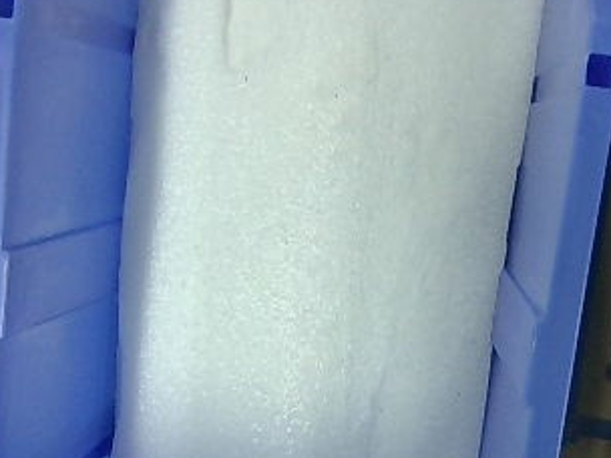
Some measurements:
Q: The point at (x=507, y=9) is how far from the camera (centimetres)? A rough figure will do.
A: 40 centimetres
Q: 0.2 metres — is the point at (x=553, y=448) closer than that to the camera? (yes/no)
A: No
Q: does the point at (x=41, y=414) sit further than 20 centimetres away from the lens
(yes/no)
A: Yes
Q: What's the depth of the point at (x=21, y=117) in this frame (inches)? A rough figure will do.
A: 13 inches
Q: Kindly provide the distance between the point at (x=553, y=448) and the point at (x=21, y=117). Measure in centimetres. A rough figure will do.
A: 22 centimetres
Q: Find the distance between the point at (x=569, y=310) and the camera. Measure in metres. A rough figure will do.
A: 0.31 metres
